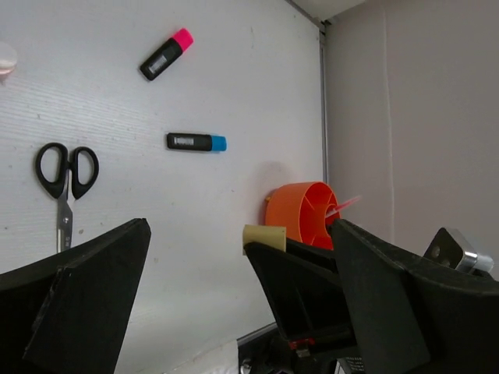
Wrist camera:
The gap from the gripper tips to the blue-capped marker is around 330 mm.
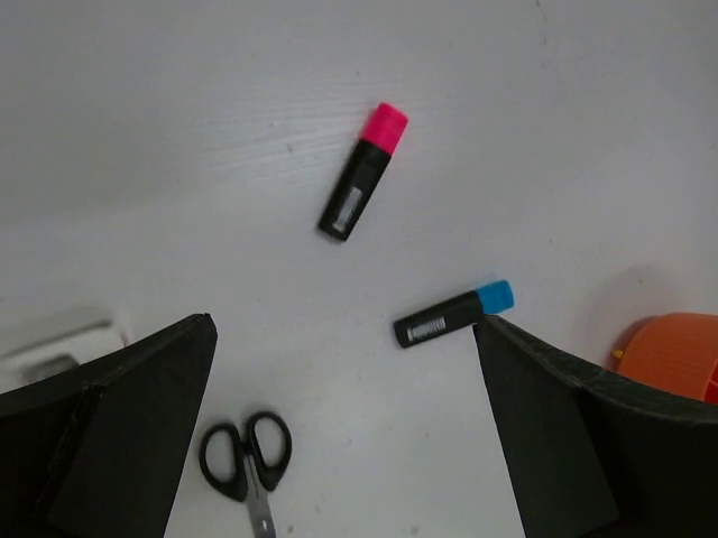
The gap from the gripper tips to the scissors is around 228 mm.
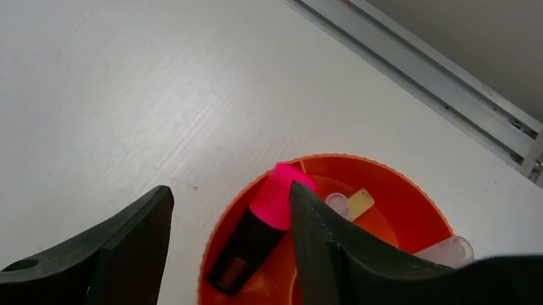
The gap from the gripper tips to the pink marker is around 68 mm.
